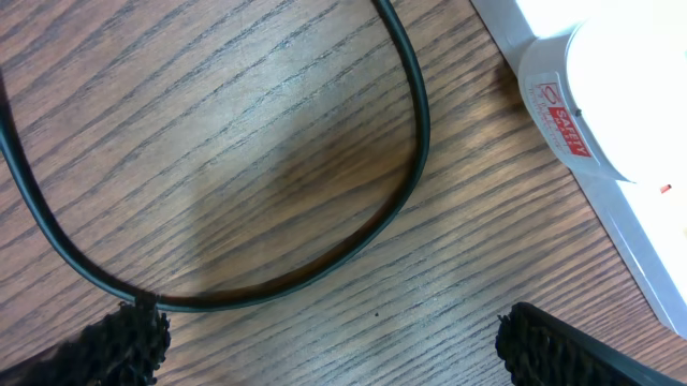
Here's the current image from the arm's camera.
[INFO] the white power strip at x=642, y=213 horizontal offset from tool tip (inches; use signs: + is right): 4.2
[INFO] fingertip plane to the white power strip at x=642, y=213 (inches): 1.5
